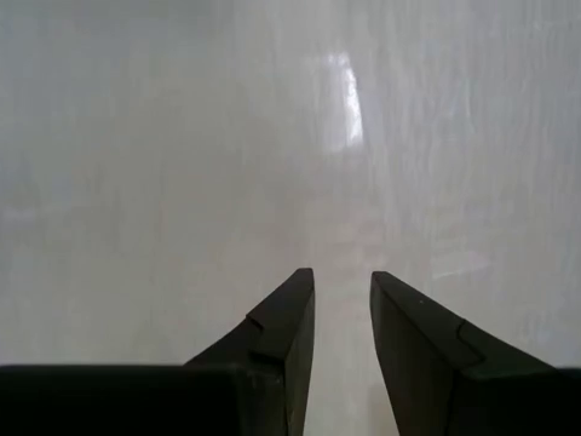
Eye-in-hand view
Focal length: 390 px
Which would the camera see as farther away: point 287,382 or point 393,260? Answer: point 393,260
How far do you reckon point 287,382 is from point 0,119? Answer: 27.8 cm
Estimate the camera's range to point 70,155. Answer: 25.5 cm
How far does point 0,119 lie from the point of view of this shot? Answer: 25.3 cm
